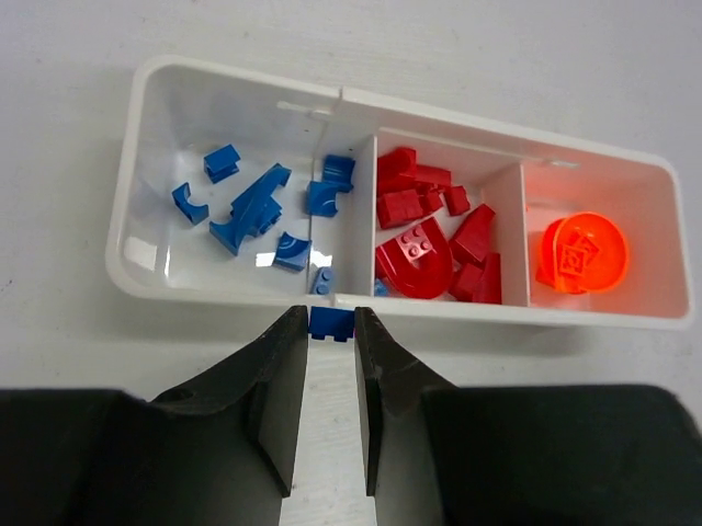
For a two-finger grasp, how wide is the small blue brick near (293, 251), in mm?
Best guess: 16 millimeters.
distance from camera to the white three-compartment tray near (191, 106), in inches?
Somewhere near 7.7 inches.
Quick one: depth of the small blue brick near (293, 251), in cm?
Approximately 22.4 centimeters.
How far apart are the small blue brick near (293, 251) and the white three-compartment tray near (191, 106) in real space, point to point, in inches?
Roughly 3.3 inches in a straight line.
